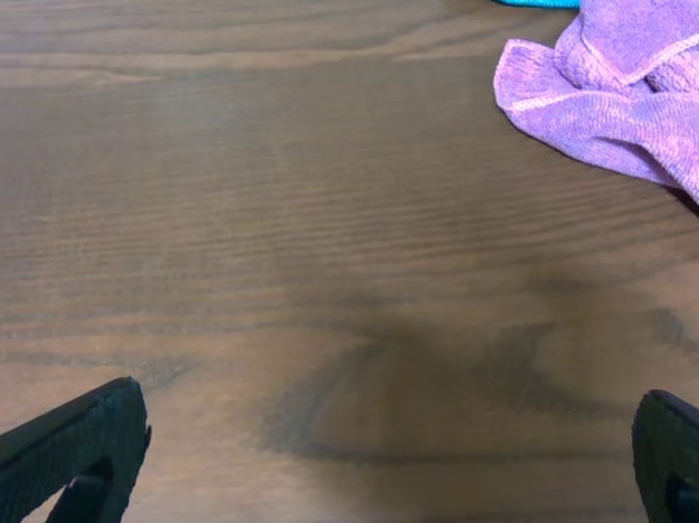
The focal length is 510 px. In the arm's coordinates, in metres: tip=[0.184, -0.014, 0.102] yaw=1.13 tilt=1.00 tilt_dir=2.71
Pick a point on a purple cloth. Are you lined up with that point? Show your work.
Purple cloth: pixel (668, 95)
Where the gripper would land if it went straight down: (391, 494)
Offset right in the image ≈ 0.134 m
Offset up in the image ≈ 0.169 m
Image right, in the arm's axes = (cos(yaw), sin(yaw)) = (cos(1.13), sin(1.13)) = (0.427, 0.904)
Image up, in the arm's axes = (-sin(yaw), cos(yaw)) = (-0.904, 0.427)
Move = offset right * image right + offset up * image up = 0.134 * (0.427, 0.904) + 0.169 * (-0.904, 0.427) = (-0.096, 0.193) m
Target = tip + move = (0.184, -0.014) + (-0.096, 0.193) = (0.088, 0.179) m
Distance to move = sqrt((-0.096)^2 + 0.193^2) = 0.216 m
Lined up (within 0.02 m)? 0.216 >= 0.02, so no
